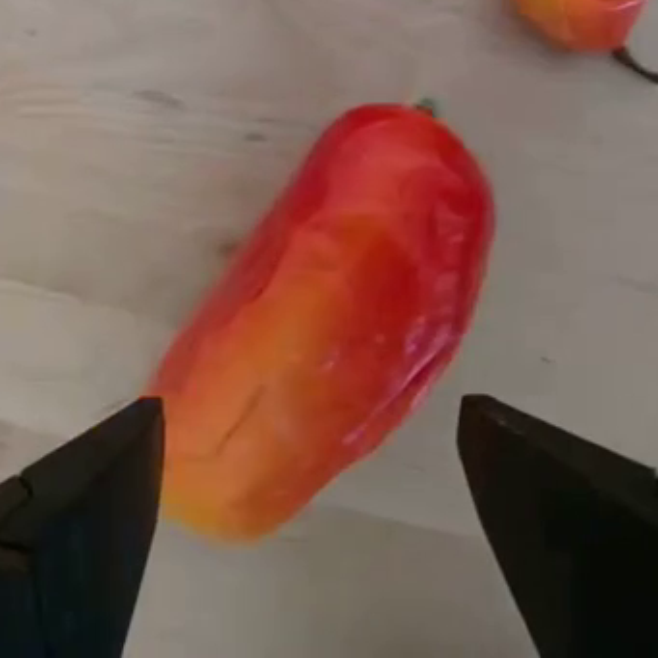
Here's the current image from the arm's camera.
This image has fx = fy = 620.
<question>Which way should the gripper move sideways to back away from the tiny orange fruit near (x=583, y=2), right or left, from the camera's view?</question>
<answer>Left.</answer>
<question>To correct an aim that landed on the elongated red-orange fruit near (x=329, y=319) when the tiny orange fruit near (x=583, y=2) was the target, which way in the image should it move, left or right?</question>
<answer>Right.</answer>
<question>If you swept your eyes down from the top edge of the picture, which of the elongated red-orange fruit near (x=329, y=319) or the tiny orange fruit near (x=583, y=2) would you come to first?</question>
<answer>The tiny orange fruit.</answer>
